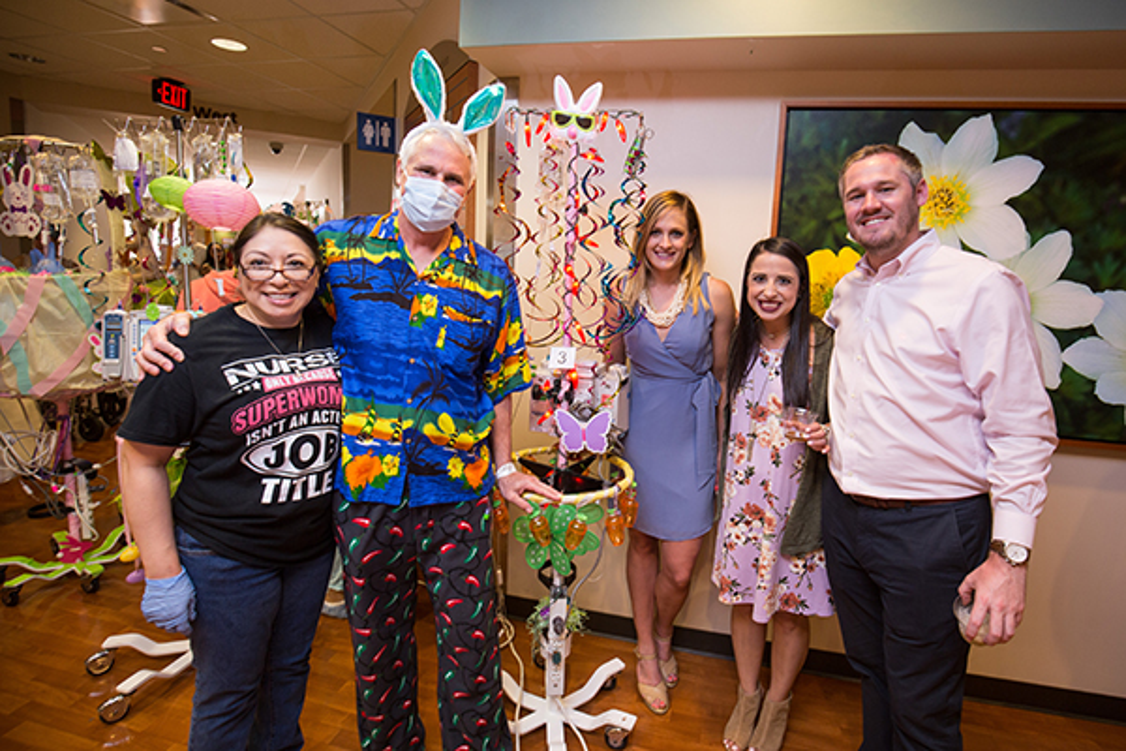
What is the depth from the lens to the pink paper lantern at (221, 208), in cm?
170.5
